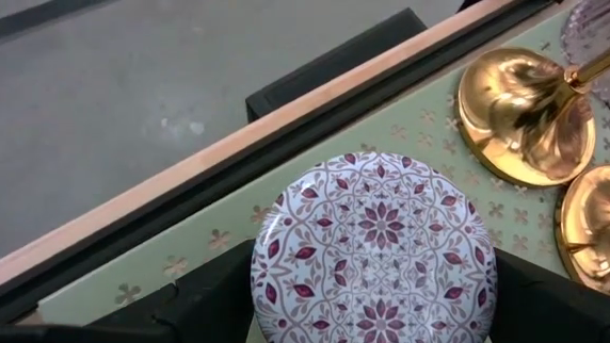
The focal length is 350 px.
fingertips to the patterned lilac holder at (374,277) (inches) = 1.2
